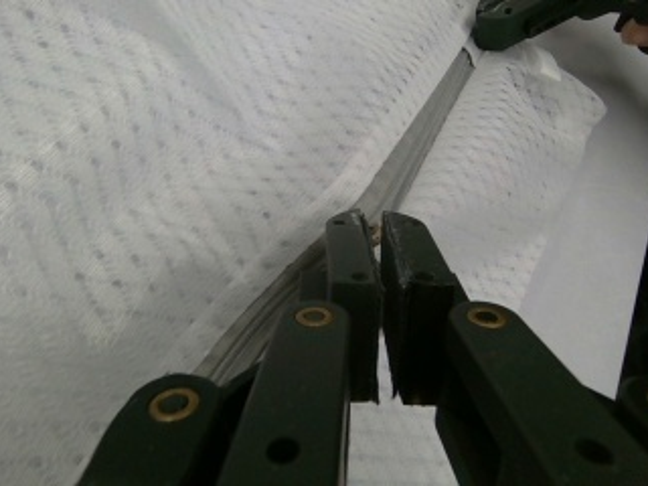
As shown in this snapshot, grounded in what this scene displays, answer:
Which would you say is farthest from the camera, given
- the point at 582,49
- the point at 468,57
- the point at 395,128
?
the point at 582,49

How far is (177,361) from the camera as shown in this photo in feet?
0.32

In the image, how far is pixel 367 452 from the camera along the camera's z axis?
0.13 metres

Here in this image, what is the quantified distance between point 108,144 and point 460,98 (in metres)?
0.14

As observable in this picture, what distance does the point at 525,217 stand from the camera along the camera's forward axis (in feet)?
0.61

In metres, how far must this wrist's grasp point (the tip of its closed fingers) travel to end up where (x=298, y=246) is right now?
0.02

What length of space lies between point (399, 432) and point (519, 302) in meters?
0.08

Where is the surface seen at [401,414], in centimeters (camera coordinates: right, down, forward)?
(2.3, 5.1, 13.0)

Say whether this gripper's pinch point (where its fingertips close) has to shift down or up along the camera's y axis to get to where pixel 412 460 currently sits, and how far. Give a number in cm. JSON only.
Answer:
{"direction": "down", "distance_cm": 6.0}

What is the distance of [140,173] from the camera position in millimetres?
116

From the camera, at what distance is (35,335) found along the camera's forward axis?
0.317ft

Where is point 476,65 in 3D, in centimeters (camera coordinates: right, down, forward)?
(7.0, -8.2, 20.0)

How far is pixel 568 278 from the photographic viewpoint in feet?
0.65

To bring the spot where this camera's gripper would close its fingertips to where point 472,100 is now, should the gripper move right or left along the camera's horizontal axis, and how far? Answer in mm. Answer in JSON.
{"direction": "right", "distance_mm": 54}

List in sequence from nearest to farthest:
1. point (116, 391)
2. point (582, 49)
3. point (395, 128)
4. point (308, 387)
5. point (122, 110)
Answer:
1. point (308, 387)
2. point (116, 391)
3. point (122, 110)
4. point (395, 128)
5. point (582, 49)

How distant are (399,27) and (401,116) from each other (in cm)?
4.1

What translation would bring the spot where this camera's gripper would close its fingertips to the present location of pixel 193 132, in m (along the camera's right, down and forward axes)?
(-0.049, -0.038, 0.013)

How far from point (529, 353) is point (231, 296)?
6.6 cm

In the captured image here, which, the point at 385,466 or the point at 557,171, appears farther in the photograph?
the point at 557,171

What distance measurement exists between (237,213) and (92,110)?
4.5cm

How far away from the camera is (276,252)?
0.12m

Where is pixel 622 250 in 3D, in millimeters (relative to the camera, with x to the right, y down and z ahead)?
(159, 4, 230)

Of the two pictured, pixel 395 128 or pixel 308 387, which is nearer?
pixel 308 387

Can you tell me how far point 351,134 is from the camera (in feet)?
0.49

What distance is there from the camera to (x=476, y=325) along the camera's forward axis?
0.07 meters

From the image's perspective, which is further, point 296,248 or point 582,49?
point 582,49
